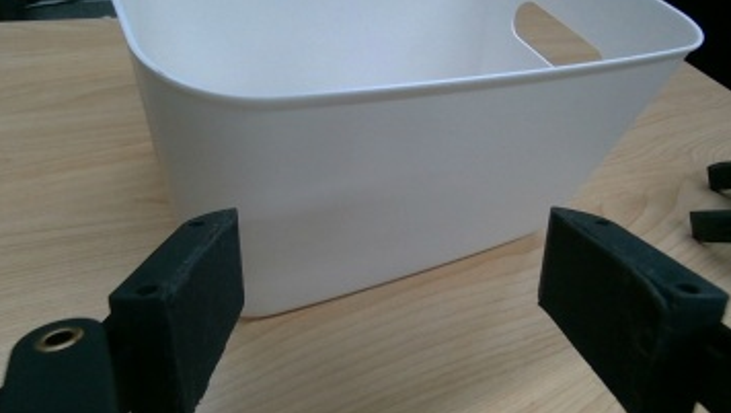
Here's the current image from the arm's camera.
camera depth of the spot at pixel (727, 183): 38.4cm
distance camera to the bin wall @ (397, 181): 17.7cm
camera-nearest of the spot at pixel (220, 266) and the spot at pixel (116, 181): the spot at pixel (220, 266)
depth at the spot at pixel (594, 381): 24.9cm
